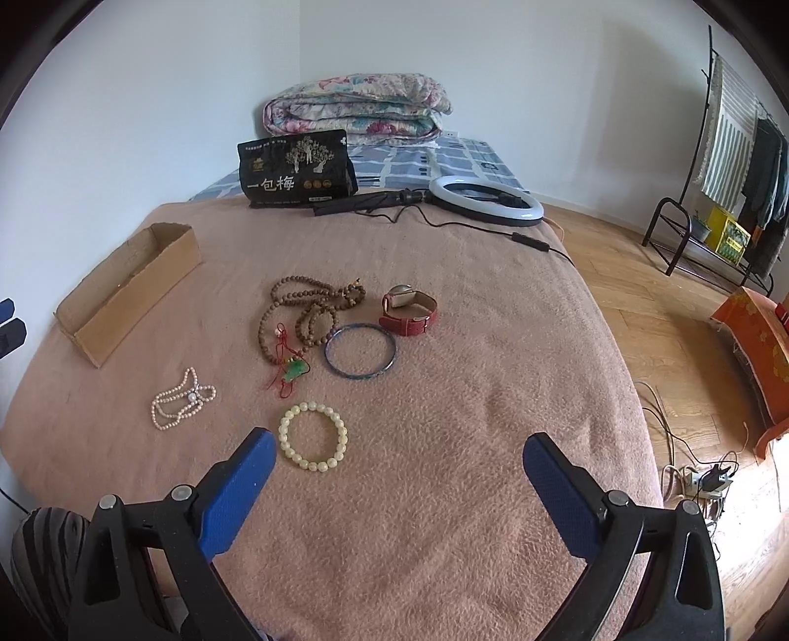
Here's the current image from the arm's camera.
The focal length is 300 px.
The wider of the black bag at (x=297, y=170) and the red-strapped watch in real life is the black bag.
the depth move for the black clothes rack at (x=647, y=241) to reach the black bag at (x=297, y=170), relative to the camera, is closer
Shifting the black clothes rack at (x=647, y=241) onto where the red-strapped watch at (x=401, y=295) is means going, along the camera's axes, 1553 millimeters to the left, 576 millimeters down and 990 millimeters back.
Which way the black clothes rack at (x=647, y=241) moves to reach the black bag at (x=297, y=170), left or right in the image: left.
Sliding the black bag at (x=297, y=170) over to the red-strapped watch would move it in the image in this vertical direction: down.
